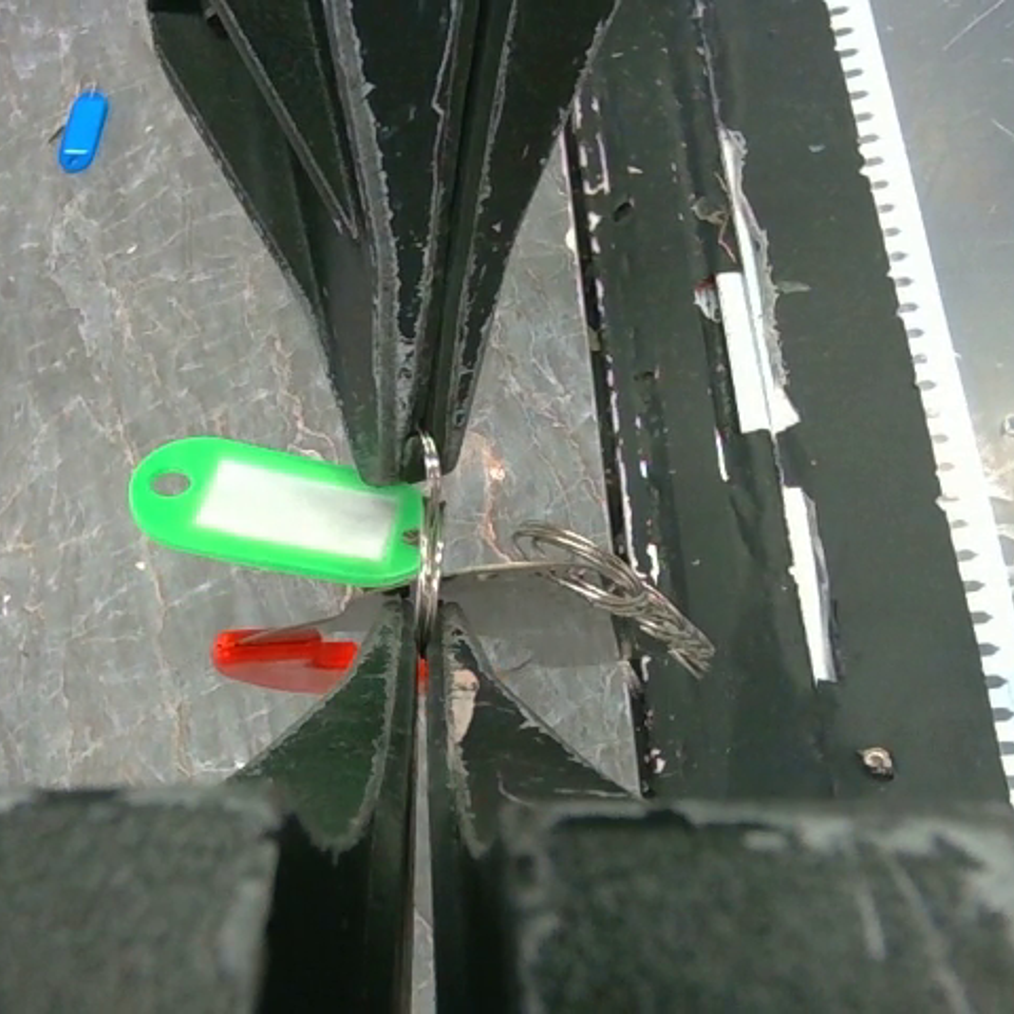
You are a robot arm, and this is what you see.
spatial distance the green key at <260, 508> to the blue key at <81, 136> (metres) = 0.44
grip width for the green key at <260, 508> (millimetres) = 18
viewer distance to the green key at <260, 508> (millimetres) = 139
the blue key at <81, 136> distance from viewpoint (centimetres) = 49
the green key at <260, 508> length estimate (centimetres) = 4
